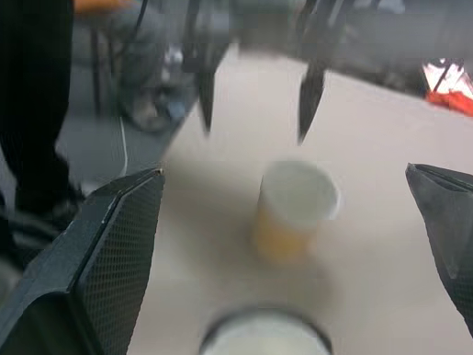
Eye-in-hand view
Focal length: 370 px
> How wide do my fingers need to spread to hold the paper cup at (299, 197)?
Roughly 6.3 cm
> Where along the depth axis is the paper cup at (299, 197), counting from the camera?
Roughly 32.0 cm
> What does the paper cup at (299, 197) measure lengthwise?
Roughly 9.8 cm
